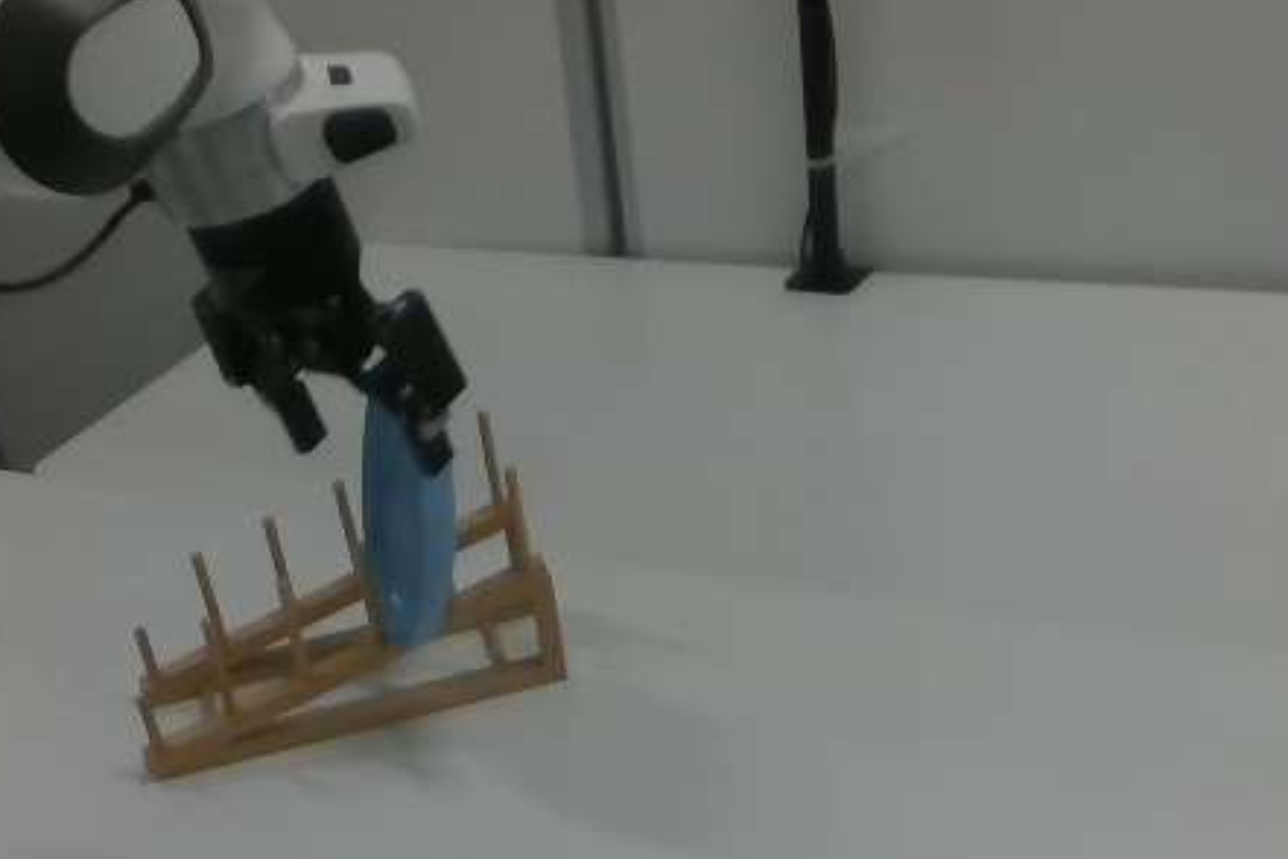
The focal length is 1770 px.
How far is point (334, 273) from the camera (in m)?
0.856
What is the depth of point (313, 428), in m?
0.979
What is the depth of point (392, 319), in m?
0.854
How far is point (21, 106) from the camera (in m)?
0.690
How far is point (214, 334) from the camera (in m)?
0.936
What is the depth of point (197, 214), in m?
0.818
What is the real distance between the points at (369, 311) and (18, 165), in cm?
20.5
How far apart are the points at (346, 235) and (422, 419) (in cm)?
9.9
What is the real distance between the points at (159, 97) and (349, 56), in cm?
14.6
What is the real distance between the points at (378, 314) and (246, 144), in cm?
10.6
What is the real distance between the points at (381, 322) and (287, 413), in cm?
12.8
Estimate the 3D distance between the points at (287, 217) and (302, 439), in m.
0.167
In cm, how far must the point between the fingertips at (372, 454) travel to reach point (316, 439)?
4.3
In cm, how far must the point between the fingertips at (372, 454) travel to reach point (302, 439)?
4.4
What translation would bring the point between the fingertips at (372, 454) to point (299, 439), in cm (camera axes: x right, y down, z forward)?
-4.2, -0.9, 1.3
